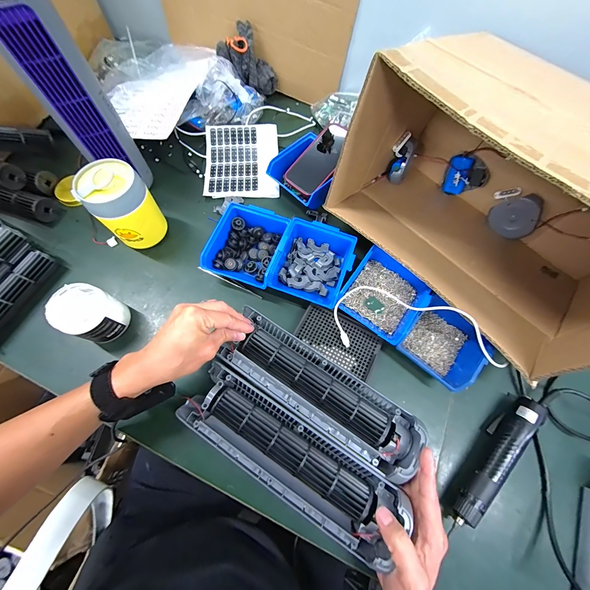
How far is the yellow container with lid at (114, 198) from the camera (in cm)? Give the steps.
Opposite edges: (85, 165), (159, 242)
Actual size across the line of sight ≈ 18.3 cm
Apparent size = √((159 − 85)² + (242 − 165)²) = 107 px
Focal length ≈ 260 px
Depth = focal length × actual size / apparent size = 260 × 18.3 / 107 = 44.5 cm
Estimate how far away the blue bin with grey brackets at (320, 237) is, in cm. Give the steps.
Opposite edges: (278, 244), (350, 270)
Actual size across the line of sight ≈ 13.3 cm
Apparent size = √((350 − 278)² + (270 − 244)²) = 77 px
Depth = focal length × actual size / apparent size = 260 × 13.3 / 77 = 44.9 cm
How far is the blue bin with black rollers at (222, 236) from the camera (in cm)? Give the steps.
Opposite edges: (256, 206), (230, 278)
Actual size across the line of sight ≈ 13.6 cm
Apparent size = √((256 − 230)² + (278 − 206)²) = 77 px
Depth = focal length × actual size / apparent size = 260 × 13.6 / 77 = 45.9 cm
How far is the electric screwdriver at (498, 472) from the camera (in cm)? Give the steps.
Opposite edges: (534, 399), (448, 534)
Actual size across the line of sight ≈ 22.3 cm
Apparent size = √((534 − 448)² + (534 − 399)²) = 160 px
Depth = focal length × actual size / apparent size = 260 × 22.3 / 160 = 36.2 cm
